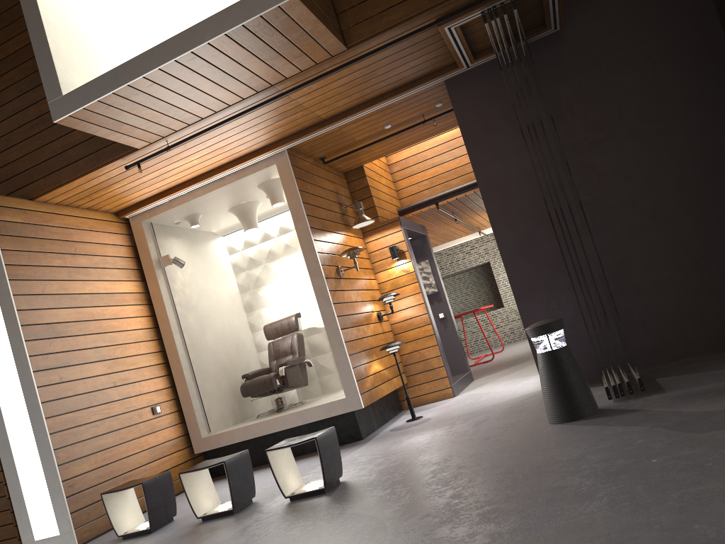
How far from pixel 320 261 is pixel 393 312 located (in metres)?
1.48

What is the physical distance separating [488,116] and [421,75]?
0.72 m

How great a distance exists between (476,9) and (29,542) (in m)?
5.54

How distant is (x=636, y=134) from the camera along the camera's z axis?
5.39m

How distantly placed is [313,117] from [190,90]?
4.83ft

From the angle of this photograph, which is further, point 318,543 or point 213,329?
point 213,329

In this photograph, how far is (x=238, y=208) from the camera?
739 centimetres

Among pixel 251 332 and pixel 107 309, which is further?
pixel 251 332

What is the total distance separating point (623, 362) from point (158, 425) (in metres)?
4.52

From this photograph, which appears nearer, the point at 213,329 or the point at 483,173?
the point at 483,173

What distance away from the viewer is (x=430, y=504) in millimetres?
3243

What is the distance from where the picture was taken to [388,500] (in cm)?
359

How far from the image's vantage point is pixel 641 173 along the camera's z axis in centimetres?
539

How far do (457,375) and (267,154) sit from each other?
424cm

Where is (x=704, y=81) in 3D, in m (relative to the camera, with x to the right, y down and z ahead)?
(2.84, -1.85, 5.21)

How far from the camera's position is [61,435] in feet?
17.3

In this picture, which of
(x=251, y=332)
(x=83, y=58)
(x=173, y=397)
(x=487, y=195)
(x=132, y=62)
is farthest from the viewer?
(x=251, y=332)

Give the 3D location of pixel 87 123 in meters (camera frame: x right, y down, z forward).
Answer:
(-2.04, -1.33, 4.66)

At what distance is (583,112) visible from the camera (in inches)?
217

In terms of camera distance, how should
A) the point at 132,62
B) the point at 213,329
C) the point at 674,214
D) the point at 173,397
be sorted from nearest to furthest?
1. the point at 132,62
2. the point at 674,214
3. the point at 173,397
4. the point at 213,329

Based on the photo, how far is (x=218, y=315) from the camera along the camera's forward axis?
7750 mm

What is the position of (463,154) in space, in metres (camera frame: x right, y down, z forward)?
(1.42, -2.09, 8.84)

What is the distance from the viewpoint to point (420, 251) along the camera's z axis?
896 centimetres
